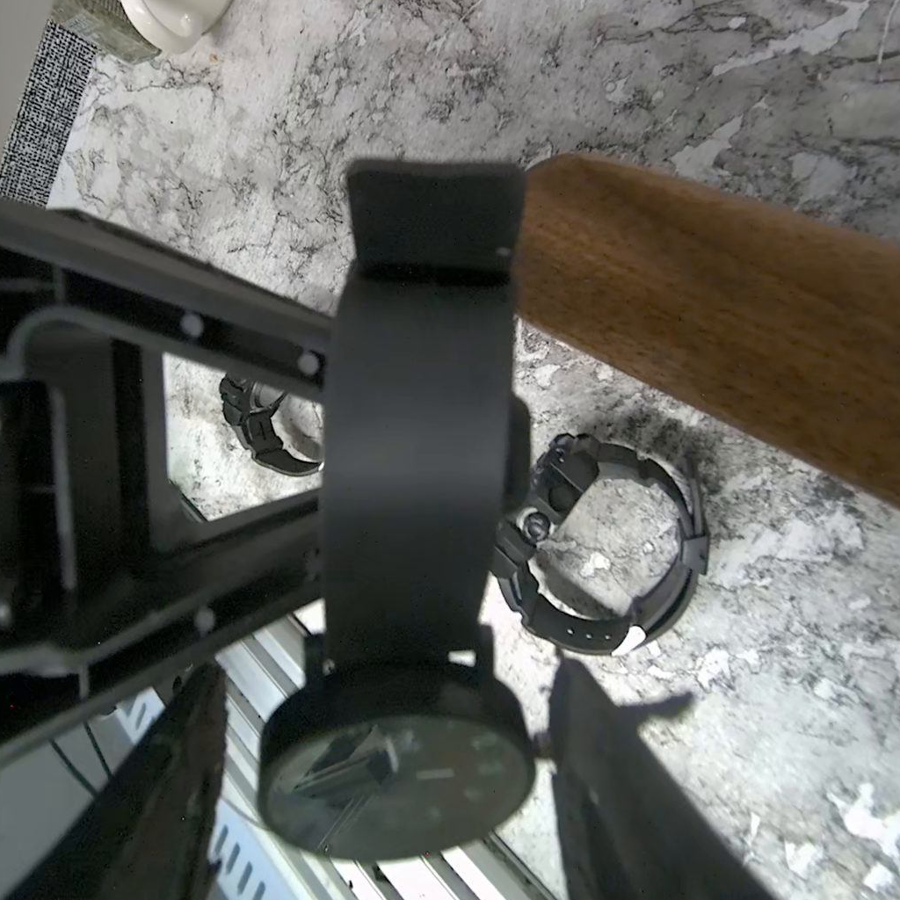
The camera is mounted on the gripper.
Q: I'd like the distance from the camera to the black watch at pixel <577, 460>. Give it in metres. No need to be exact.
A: 0.20
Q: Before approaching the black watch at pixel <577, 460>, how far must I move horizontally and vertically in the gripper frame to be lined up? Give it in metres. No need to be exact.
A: right by 0.06, down by 0.03
